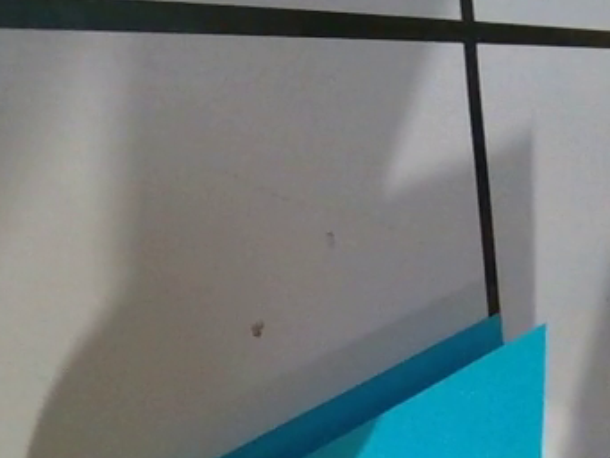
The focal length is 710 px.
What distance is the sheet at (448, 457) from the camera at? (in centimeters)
11.5 cm

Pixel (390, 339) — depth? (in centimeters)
11.8 cm

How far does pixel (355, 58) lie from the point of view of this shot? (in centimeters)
11.5 cm

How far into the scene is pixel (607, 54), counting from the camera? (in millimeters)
166 mm

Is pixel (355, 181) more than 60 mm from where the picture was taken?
Yes

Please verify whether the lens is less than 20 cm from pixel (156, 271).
Yes

